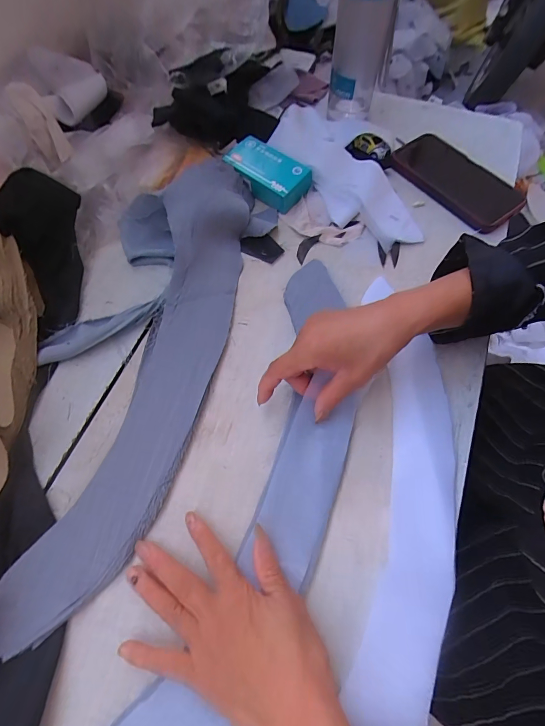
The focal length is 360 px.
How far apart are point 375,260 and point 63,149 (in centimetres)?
38.1

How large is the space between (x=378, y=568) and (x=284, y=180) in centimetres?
41.5

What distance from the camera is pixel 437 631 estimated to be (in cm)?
26.2

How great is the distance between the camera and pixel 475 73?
4.111ft

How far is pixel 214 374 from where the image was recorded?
0.355 meters

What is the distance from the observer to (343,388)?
0.975ft

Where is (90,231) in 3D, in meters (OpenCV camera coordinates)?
(-0.216, -0.156, 0.421)

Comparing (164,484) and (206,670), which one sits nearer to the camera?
(206,670)

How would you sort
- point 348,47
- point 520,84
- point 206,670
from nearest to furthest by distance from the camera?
point 206,670 → point 348,47 → point 520,84

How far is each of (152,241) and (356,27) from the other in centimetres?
41.7

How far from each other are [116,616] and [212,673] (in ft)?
0.299

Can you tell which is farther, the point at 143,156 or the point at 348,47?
the point at 348,47

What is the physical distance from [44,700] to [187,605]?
0.120 meters

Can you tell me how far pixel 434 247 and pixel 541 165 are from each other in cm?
99.0

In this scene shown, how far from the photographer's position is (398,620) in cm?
26.8

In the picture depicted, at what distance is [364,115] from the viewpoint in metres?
0.513

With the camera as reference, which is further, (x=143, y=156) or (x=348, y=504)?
(x=143, y=156)

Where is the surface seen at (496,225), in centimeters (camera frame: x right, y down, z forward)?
(26.7, -16.4, 42.5)

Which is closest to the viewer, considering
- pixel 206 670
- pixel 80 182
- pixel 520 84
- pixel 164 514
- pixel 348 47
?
pixel 206 670

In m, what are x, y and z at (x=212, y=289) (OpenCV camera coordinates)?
(-0.066, -0.080, 0.389)

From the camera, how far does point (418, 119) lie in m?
0.509

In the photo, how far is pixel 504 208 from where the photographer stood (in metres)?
0.433

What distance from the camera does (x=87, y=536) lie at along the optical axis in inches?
11.33
